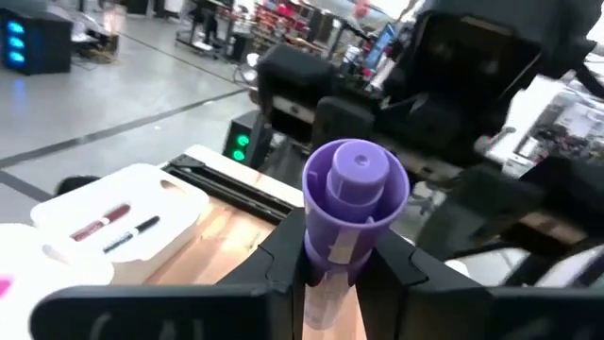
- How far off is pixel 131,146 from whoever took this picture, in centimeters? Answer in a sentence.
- The camera is separated from pixel 131,146 by 226.6 centimeters.
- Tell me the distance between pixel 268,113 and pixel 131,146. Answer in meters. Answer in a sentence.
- The distance from pixel 268,113 to pixel 131,146 is 2.436 meters.
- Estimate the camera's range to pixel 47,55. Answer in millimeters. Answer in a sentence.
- Measured from the camera, pixel 47,55 is 2642 millimeters away.
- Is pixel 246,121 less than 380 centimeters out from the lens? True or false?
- True.
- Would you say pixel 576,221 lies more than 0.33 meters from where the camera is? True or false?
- False.
